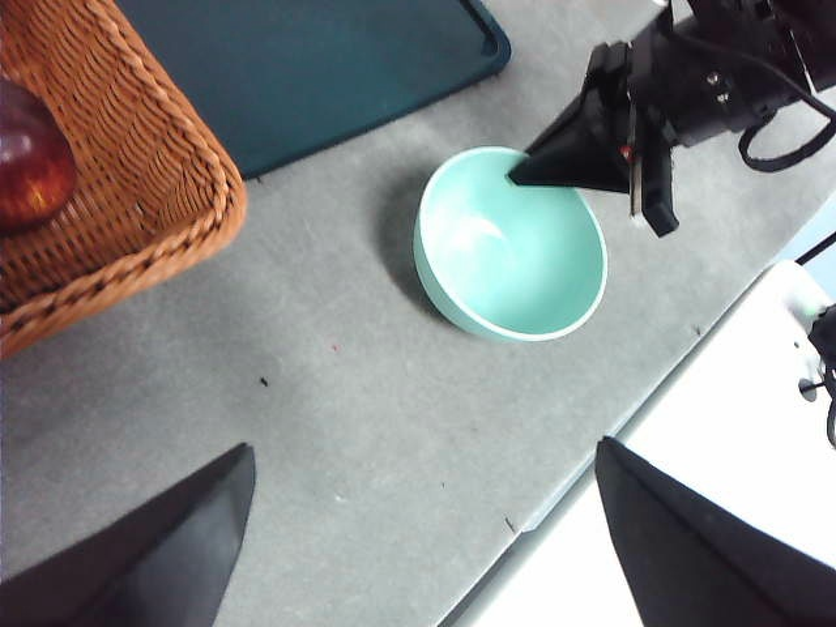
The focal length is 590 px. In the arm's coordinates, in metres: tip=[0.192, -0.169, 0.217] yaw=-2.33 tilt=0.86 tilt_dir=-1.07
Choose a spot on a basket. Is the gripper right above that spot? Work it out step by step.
Basket: pixel (158, 196)
Spot straight below the gripper: (295, 543)
Error right in the picture: about -0.088 m
Error up in the picture: about 0.158 m
Picture right, in the arm's axes = (cos(yaw), sin(yaw)) = (cos(-2.33), sin(-2.33)) = (-0.688, -0.725)
Picture up, in the arm's axes = (-sin(yaw), cos(yaw)) = (0.725, -0.688)
Move = error right * picture right + error up * picture up = -0.088 * (-0.688, -0.725) + 0.158 * (0.725, -0.688) = (0.175, -0.045) m
Goal = tip + move = (0.192, -0.169) + (0.175, -0.045) = (0.367, -0.214) m
Distance to move = sqrt(0.175^2 + (-0.045)^2) = 0.181 m
Lined up (within 0.02 m)? 0.181 >= 0.02, so no
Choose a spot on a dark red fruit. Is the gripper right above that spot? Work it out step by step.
Dark red fruit: pixel (26, 162)
Spot straight below the gripper: (295, 543)
Error right in the picture: about -0.132 m
Error up in the picture: about 0.136 m
Picture right, in the arm's axes = (cos(yaw), sin(yaw)) = (cos(-2.33), sin(-2.33)) = (-0.688, -0.725)
Picture up, in the arm's axes = (-sin(yaw), cos(yaw)) = (0.725, -0.688)
Move = error right * picture right + error up * picture up = -0.132 * (-0.688, -0.725) + 0.136 * (0.725, -0.688) = (0.189, 0.002) m
Goal = tip + move = (0.192, -0.169) + (0.189, 0.002) = (0.381, -0.167) m
Distance to move = sqrt(0.189^2 + 0.002^2) = 0.189 m
Lined up (within 0.02 m)? 0.189 >= 0.02, so no
